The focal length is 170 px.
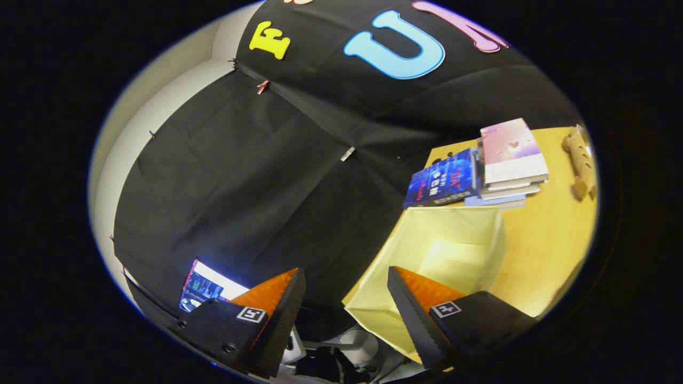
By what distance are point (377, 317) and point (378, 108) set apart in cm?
91.9

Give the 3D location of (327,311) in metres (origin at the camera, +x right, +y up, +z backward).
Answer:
(-0.114, -0.765, -0.829)

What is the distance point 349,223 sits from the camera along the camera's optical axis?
3.128ft

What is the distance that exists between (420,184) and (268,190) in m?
0.710

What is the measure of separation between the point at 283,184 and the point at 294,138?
32.1 centimetres

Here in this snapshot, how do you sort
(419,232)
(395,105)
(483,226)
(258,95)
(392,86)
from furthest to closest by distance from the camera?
1. (258,95)
2. (395,105)
3. (392,86)
4. (419,232)
5. (483,226)

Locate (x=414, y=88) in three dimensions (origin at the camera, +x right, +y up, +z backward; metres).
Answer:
(0.267, 0.500, -0.521)

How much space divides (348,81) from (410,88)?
297mm

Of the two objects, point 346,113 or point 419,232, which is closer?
point 419,232

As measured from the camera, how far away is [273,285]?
0.332ft

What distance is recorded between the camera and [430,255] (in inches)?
14.99

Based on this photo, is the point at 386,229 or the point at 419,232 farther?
the point at 386,229

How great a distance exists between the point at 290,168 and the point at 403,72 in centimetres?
76.4

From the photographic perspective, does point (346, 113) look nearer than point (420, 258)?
No

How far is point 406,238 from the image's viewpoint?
0.349m

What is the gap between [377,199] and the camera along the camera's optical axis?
102.6cm

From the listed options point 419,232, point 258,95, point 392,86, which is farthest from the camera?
point 258,95

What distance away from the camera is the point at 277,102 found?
91.3 cm

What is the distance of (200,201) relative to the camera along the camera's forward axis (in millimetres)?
675

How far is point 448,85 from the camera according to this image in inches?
16.36

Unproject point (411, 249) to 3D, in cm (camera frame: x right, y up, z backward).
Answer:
(14.0, -12.7, -35.3)

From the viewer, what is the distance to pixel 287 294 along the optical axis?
0.091 m

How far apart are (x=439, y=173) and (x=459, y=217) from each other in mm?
286
